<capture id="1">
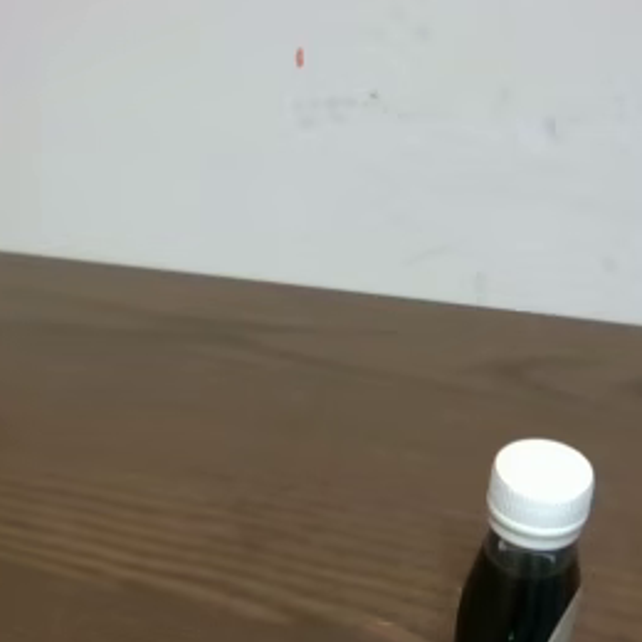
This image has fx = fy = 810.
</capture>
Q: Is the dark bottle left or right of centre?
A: Right
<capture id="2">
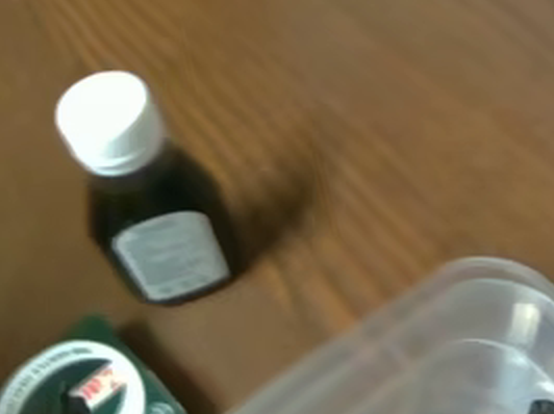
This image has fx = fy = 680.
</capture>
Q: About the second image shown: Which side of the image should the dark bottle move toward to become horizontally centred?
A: Right
